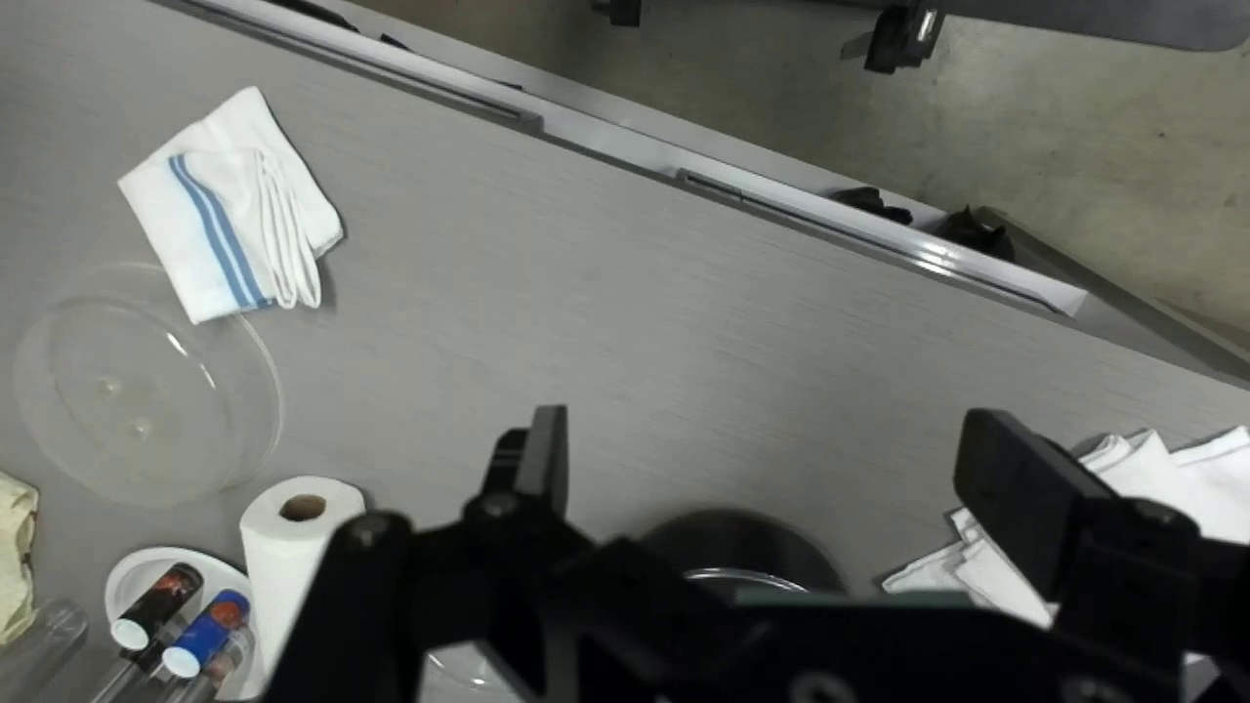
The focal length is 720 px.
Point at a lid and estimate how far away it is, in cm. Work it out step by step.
Location: (145, 389)
Edges: (40, 317), (258, 466)
Size in the image = sqrt((258 - 40)^2 + (466 - 317)^2) = 264 px
Actual size ≈ 25.5 cm
Distance from the camera = focal length * actual size / size in the image = 720 * 25.5 / 264 = 69.5 cm
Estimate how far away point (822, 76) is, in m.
1.412
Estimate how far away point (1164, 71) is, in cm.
130.9
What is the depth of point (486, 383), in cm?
67.3
